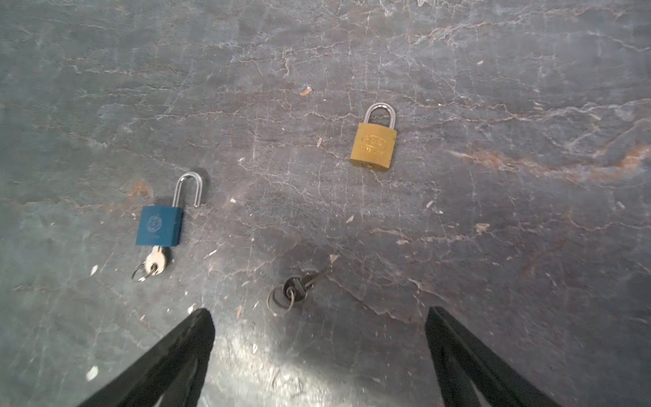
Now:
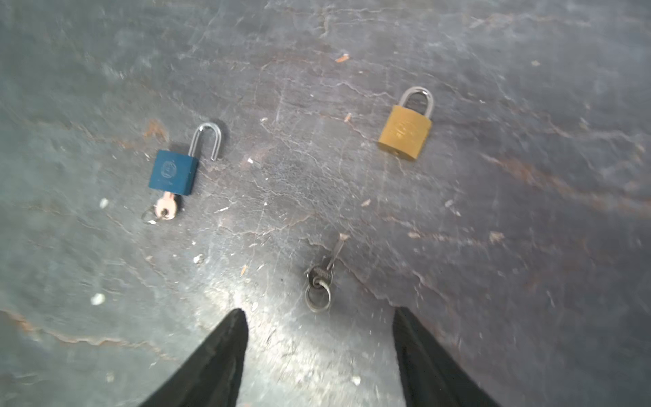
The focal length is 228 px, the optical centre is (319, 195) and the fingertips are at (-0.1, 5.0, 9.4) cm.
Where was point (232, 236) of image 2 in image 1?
[224, 278]
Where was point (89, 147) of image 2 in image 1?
[77, 218]
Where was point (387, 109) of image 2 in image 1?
[354, 127]
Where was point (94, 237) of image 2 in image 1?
[86, 307]
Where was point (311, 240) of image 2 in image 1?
[302, 267]
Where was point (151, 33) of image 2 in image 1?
[130, 102]
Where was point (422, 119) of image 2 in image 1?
[387, 130]
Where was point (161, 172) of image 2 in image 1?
[147, 228]
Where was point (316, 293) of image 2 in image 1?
[316, 322]
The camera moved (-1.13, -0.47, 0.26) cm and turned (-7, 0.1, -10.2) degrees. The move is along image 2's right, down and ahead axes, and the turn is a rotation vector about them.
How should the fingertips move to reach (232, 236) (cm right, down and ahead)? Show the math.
Match in image 1: (224, 278)
Lens distortion: small
Without the rotation = (224, 278) rotated by (7, -0.1, 10.2) degrees = (216, 231)
Shift in x = 216 - 232 = -16 px
Pixels from centre = 216 - 319 = -103 px
Depth = (focal length * move right - pixels from centre * move ahead) / shift = (228 * (-1.13) - (-103) * 0.26) / (-16) = (-257.64 - (-26.78)) / (-16) = -230.86 / (-16) = 14.4 cm
Right of the camera: about -5.5 cm
Down from the camera: about 2.4 cm
Offset = (right, down, depth) - fingertips = (-5.5, 2.4, 14.4) - (-0.1, 5.0, 9.4) = (-5.4, -2.6, 5.0) cm
If I closed now, would that point be between the fingertips? no
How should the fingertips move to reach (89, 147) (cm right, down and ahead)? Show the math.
Match in image 1: (77, 218)
Lens distortion: small
Without the rotation = (77, 218) rotated by (7, -0.1, 10.2) degrees = (77, 147)
Shift in x = 77 - 89 = -12 px
Pixels from centre = 77 - 319 = -242 px
Depth = (focal length * move right - pixels from centre * move ahead) / shift = (228 * (-1.13) - (-242) * 0.26) / (-12) = (-257.64 - (-62.92)) / (-12) = -194.72 / (-12) = 16.2 cm
Right of the camera: about -16.4 cm
Down from the camera: about -3.1 cm
Offset = (right, down, depth) - fingertips = (-16.4, -3.1, 16.2) - (-0.1, 5.0, 9.4) = (-16.3, -8.1, 6.8) cm
If I closed now, would that point be between the fingertips? no
